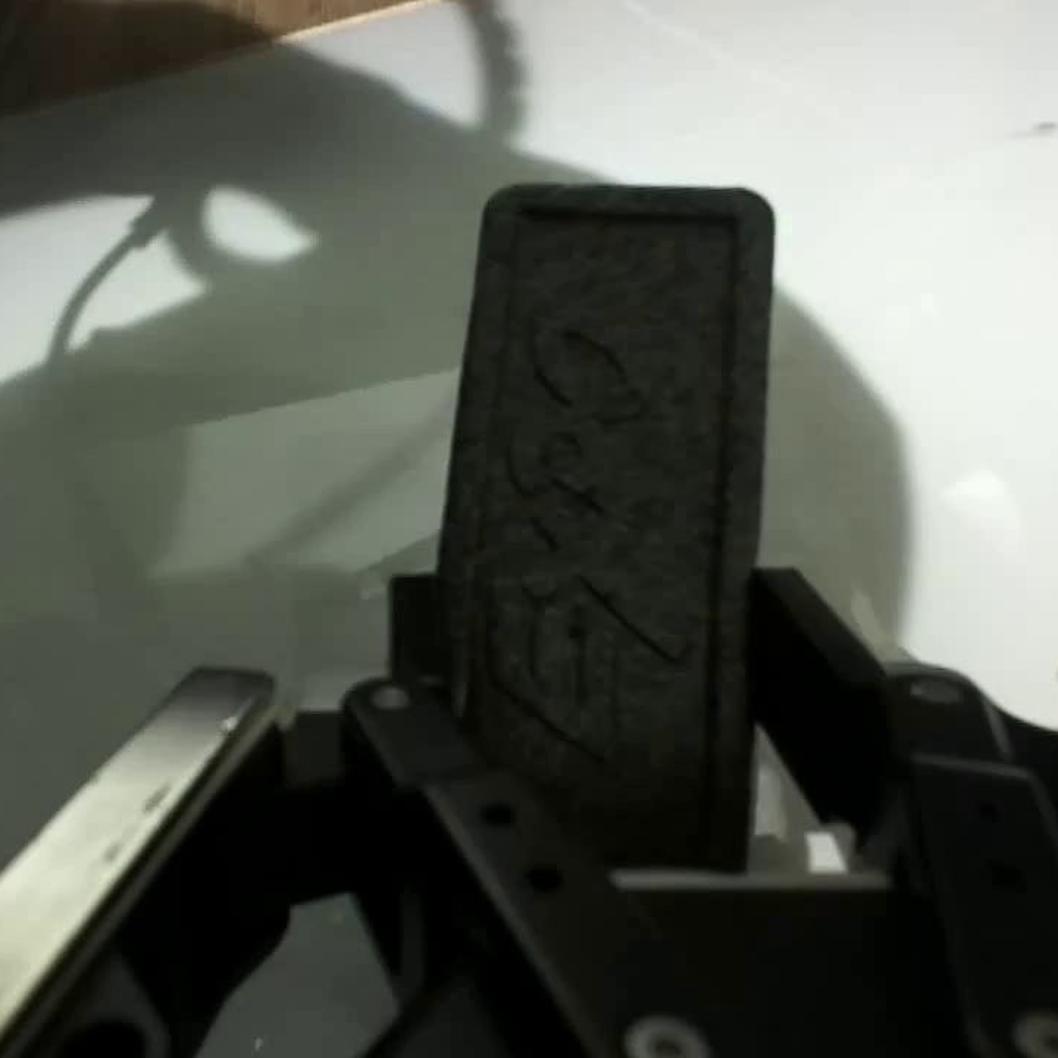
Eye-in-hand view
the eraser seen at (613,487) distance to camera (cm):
16.7
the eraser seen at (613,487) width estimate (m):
0.048
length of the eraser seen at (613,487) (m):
0.107
